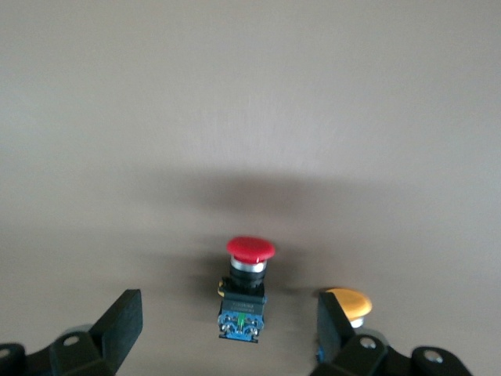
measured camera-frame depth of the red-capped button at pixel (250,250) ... 21.6 cm
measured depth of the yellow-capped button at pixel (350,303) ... 22.7 cm
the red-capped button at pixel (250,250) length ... 3.5 cm
